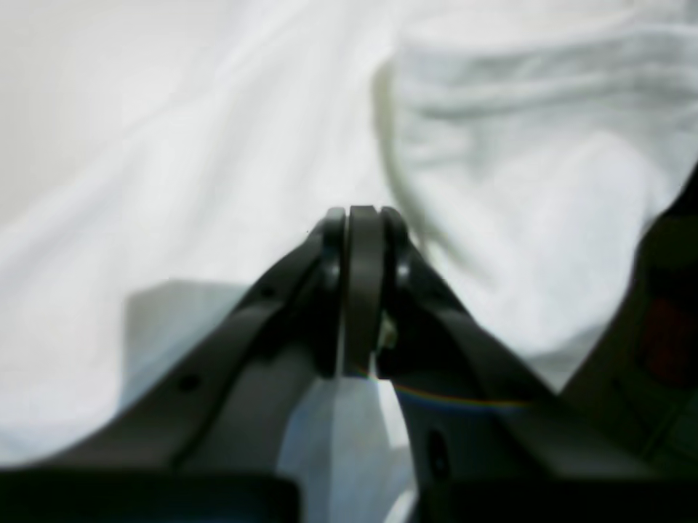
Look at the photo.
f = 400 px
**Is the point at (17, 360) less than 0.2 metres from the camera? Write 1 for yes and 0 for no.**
1

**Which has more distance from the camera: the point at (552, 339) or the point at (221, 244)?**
point at (552, 339)

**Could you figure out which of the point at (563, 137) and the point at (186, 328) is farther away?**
point at (563, 137)

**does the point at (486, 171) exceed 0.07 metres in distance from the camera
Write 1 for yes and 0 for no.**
1

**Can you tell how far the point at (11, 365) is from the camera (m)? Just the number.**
0.111

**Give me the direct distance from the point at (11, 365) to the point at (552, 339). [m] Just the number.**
0.180

